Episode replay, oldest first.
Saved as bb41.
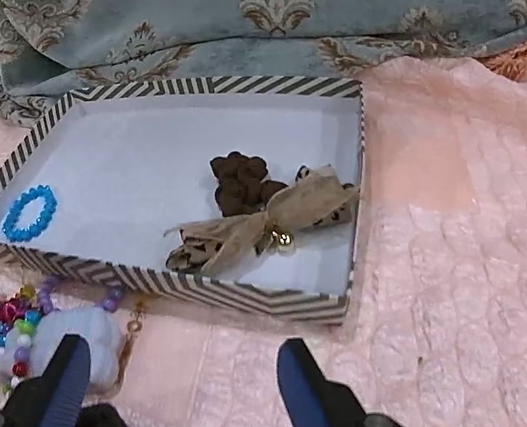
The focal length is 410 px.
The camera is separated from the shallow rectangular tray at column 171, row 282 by 235 millimeters.
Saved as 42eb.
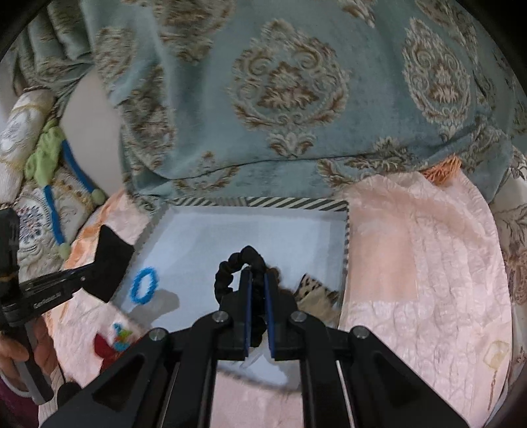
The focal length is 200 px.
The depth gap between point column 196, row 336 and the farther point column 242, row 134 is 269 millimeters.
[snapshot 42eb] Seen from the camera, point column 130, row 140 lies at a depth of 376 millimeters.
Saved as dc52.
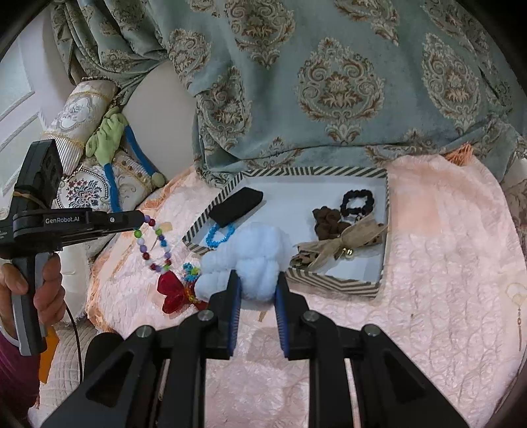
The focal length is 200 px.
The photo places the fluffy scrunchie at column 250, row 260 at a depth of 117 millimeters.
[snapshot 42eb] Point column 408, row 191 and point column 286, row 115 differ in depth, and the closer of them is point column 408, row 191.
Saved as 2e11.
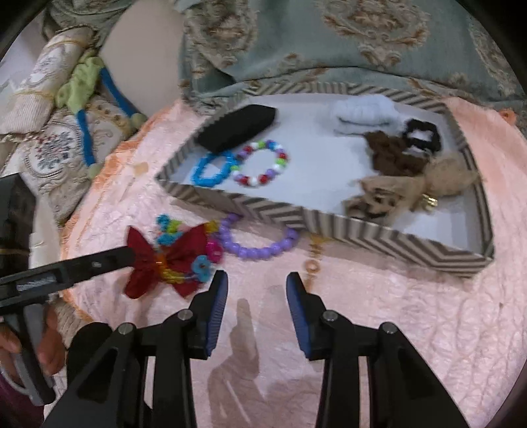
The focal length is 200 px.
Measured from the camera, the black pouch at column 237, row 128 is 232 millimeters away.
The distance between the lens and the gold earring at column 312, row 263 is 146 millimeters.
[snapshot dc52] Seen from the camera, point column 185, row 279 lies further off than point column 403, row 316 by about 150 millimeters.
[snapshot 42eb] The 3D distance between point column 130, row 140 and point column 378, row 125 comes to 506 millimeters.
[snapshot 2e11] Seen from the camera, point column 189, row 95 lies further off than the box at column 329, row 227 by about 276 millimeters.
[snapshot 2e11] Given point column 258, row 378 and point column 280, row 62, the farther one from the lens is point column 280, row 62.
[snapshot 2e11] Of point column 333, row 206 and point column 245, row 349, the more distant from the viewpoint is point column 333, row 206.
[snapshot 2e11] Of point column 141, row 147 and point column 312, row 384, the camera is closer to point column 312, row 384.
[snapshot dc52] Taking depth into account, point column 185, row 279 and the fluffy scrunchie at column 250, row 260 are 234 millimeters apart.
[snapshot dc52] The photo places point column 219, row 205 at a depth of 394 millimeters.
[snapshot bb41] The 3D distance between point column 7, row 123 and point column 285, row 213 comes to 461 millimeters.
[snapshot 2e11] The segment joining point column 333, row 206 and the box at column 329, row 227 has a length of 41 millimeters.
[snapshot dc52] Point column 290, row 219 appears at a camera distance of 345 millimeters.
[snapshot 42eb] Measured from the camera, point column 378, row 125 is 251 millimeters away.
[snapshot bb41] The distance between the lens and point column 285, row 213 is 268 millimeters.
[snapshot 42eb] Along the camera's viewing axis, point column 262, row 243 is 280 millimeters out.
